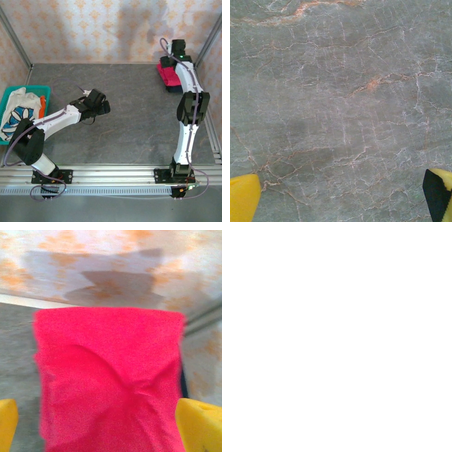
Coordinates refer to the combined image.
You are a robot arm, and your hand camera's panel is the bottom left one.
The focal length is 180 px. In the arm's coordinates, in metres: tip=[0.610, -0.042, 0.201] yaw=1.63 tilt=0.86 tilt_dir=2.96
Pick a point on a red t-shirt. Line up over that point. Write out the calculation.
Red t-shirt: at (108, 364)
Going straight down, the gripper lands at: (70, 409)
Offset right in the picture: about 0.038 m
Offset up in the picture: about 0.045 m
Picture right, in the arm's axes = (cos(yaw), sin(yaw)) = (cos(1.63), sin(1.63)) = (-0.059, 0.998)
Picture up, in the arm's axes = (-sin(yaw), cos(yaw)) = (-0.998, -0.059)
Move = offset right * picture right + offset up * picture up = 0.038 * (-0.059, 0.998) + 0.045 * (-0.998, -0.059) = (-0.047, 0.035) m
Goal = tip + move = (0.610, -0.042) + (-0.047, 0.035) = (0.563, -0.007) m
Length of the move = sqrt((-0.047)^2 + 0.035^2) = 0.059 m
Lined up already (within 0.02 m)? 0.059 >= 0.02, so no
